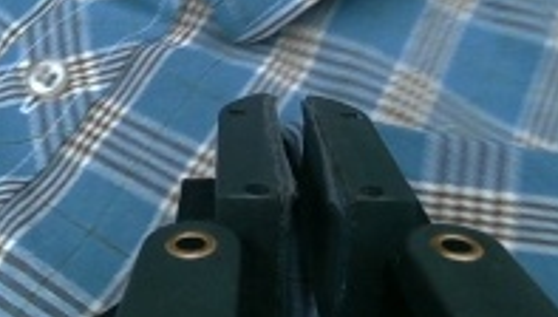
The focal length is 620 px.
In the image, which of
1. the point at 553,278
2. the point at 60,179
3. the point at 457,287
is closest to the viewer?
the point at 457,287

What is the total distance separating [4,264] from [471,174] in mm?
99

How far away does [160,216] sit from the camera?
13.9cm

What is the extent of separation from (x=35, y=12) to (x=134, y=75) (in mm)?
36

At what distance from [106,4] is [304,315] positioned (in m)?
0.106

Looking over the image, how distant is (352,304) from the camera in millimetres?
78

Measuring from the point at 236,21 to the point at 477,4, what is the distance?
0.220 ft

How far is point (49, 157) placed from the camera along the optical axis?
14.2 cm

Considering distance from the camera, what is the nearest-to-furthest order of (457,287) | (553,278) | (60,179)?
1. (457,287)
2. (553,278)
3. (60,179)

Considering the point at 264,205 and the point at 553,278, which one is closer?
the point at 264,205

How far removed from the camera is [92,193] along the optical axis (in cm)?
14.1

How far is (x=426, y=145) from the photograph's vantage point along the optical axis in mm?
134

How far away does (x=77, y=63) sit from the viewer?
15.5 cm

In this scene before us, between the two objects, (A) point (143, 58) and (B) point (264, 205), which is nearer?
(B) point (264, 205)

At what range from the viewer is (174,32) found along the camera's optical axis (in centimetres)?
16.3

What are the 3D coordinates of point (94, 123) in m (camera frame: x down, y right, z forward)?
(-0.009, -0.045, 0.149)

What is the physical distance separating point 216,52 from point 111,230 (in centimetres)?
5.4

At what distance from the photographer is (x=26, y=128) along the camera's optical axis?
145mm

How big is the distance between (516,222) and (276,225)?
6.5 cm

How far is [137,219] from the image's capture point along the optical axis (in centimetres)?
13.9

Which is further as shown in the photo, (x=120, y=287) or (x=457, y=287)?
(x=120, y=287)

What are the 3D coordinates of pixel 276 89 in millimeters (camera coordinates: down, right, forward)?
(-18, -1, 157)

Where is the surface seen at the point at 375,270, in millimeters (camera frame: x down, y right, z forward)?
(13, 11, 77)
